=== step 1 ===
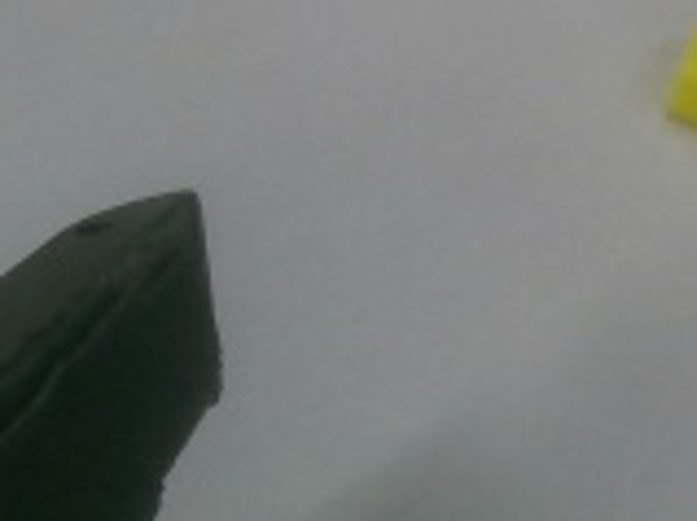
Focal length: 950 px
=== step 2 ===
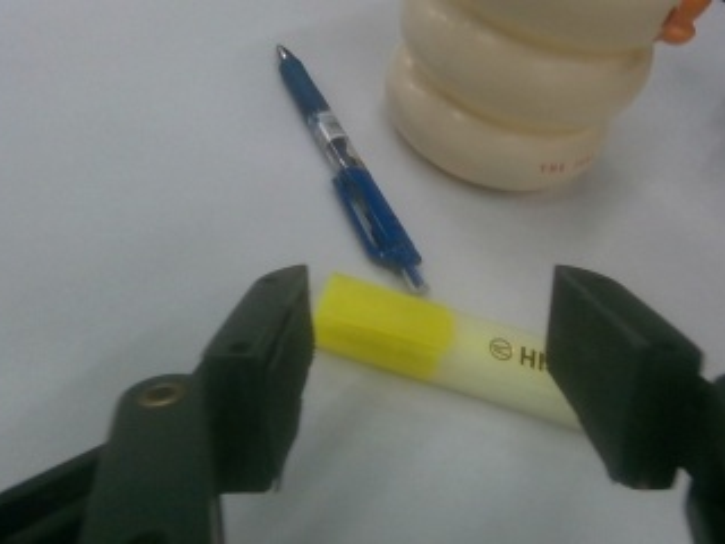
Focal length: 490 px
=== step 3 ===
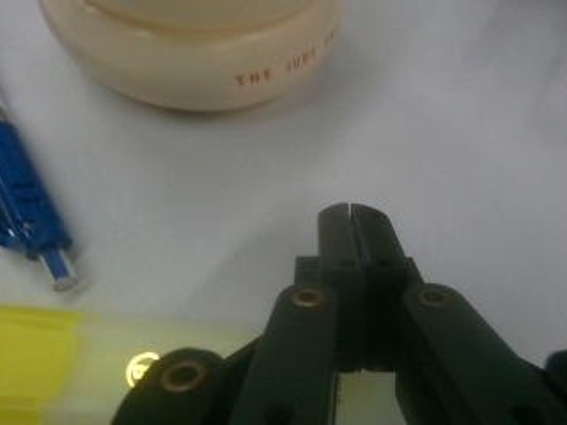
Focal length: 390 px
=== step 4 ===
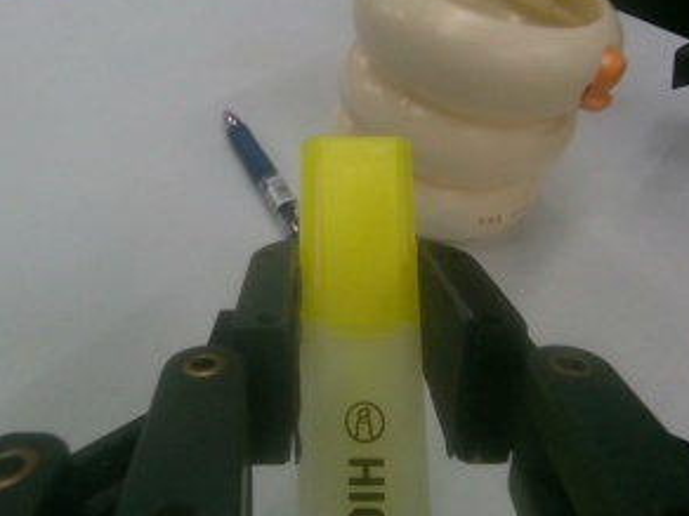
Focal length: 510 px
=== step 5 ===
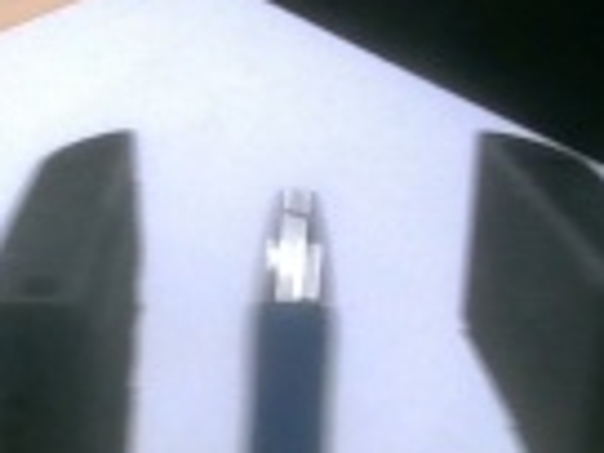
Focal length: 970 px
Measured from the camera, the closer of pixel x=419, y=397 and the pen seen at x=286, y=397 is the pen seen at x=286, y=397.
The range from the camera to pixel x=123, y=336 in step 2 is 15 centimeters.
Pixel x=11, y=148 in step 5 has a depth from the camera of 35 centimeters.
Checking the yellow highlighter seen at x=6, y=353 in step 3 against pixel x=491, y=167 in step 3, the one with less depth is the yellow highlighter seen at x=6, y=353 in step 3.
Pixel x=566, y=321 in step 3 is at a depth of 11 centimeters.
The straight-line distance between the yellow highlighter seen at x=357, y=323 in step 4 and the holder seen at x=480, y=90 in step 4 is 12 centimeters.
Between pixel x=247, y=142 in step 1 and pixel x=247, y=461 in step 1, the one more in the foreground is pixel x=247, y=461 in step 1.
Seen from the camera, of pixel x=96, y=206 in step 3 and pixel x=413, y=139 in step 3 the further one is pixel x=413, y=139 in step 3.
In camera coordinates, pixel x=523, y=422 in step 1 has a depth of 15 centimeters.
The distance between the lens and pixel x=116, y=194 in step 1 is 17 centimeters.
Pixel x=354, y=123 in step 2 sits 23 centimeters from the camera.
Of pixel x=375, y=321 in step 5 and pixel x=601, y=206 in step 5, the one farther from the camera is pixel x=375, y=321 in step 5.
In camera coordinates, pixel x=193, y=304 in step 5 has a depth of 31 centimeters.
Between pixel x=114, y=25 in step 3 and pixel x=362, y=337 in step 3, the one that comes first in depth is pixel x=362, y=337 in step 3.
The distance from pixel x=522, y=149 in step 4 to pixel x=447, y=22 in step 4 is 6 centimeters.
